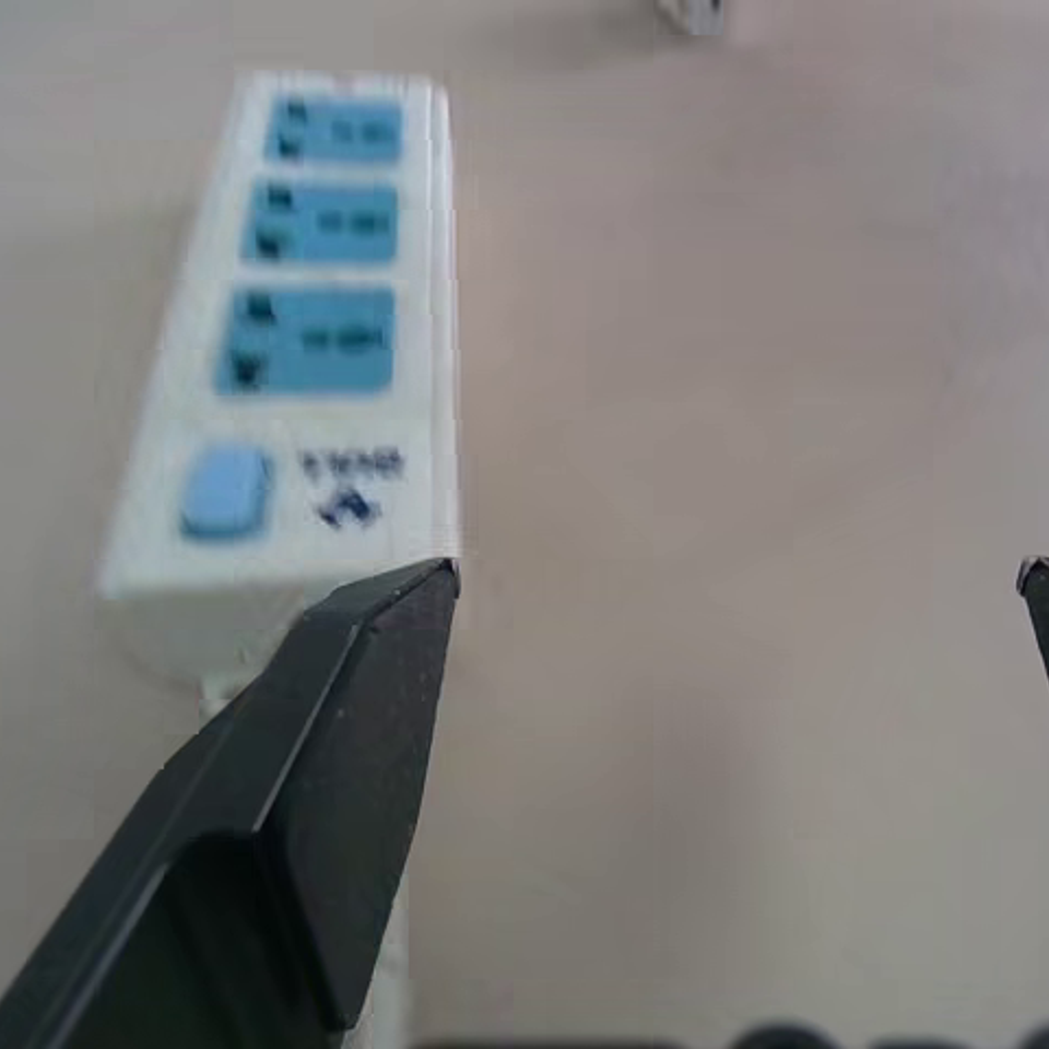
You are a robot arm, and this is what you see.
Question: Relative to the blue switch at (228,481), where is the power strip at (291,470) along the camera's left/right, up/down and forward/back axes? No need to be exact.
Answer: 9 millimetres to the right / 2 millimetres up / 5 millimetres forward.

Question: Is the gripper opening of 30 millimetres too narrow to fit around the blue switch at (228,481)? (Y/N)
Answer: N.

